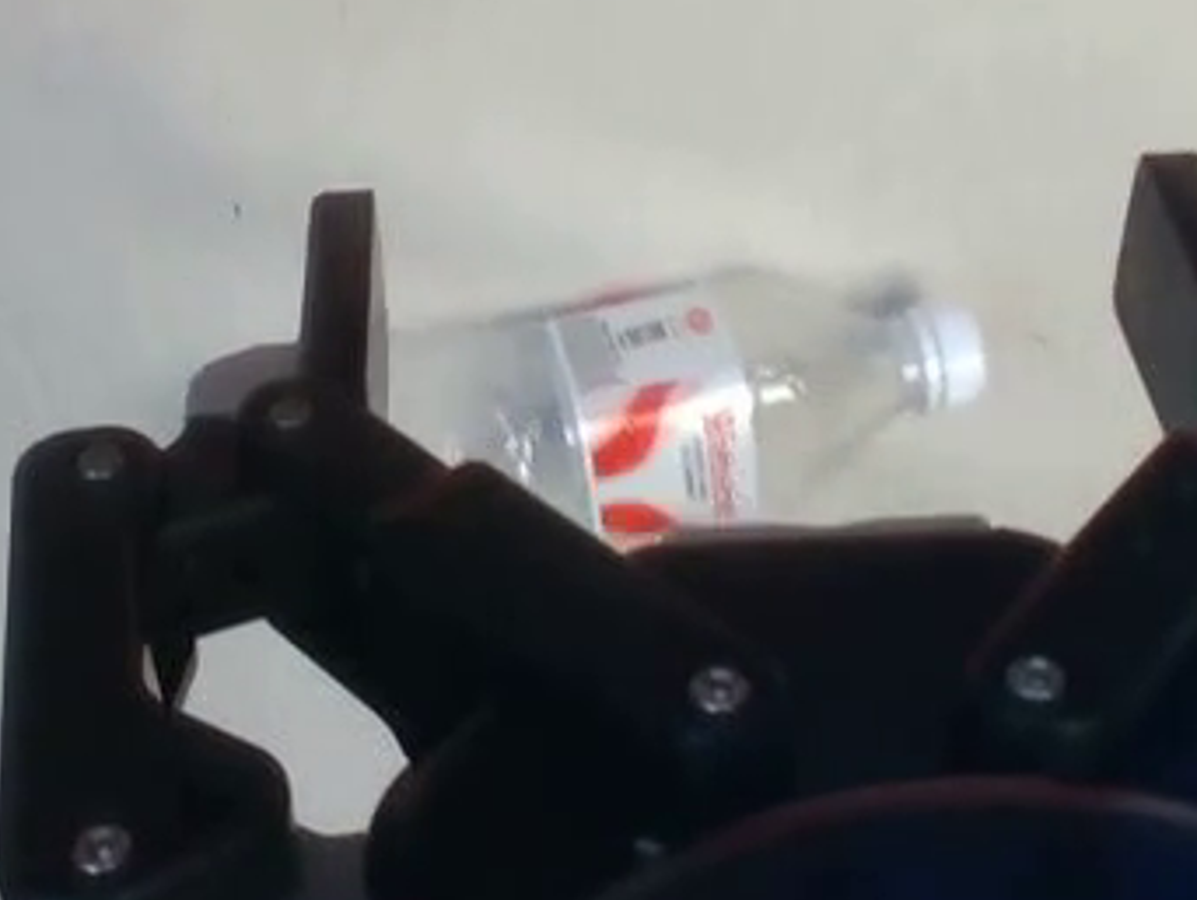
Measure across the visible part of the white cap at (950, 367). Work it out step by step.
Physical size ~ 2.9 cm
Edges: (939, 303), (956, 403)
Size in pixels = sqrt((956 - 939)**2 + (403 - 303)**2) = 101 px
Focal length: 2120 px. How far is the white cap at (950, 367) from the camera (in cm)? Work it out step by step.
Distance = focal length * physical size / size in pixels = 2120 * 2.9 / 101 = 60.9 cm
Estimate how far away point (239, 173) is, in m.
0.58
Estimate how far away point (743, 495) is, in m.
0.60
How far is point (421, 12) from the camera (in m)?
0.56
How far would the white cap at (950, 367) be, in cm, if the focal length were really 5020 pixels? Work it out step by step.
Distance = focal length * physical size / size in pixels = 5020 * 2.9 / 101 = 144.1 cm
